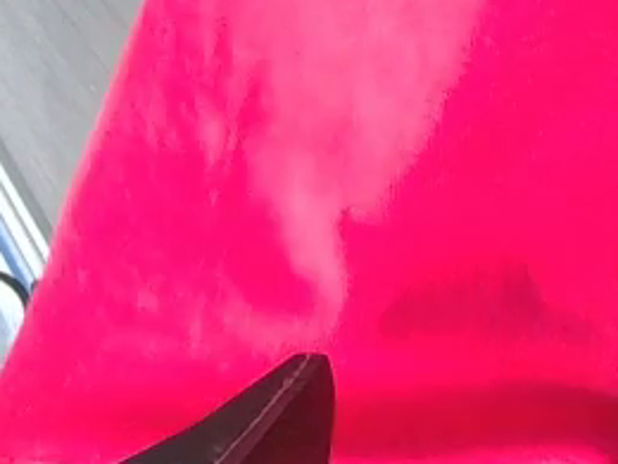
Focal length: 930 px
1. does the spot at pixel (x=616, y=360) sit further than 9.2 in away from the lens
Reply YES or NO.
NO
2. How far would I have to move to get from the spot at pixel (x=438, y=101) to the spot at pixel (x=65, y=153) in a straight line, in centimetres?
29.3 cm
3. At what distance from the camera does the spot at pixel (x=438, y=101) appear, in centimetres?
14.3 cm
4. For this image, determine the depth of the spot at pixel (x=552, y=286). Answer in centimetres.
13.6 cm
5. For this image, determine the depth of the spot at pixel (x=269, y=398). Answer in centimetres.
11.9 cm
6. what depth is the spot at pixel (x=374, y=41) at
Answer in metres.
0.153 m
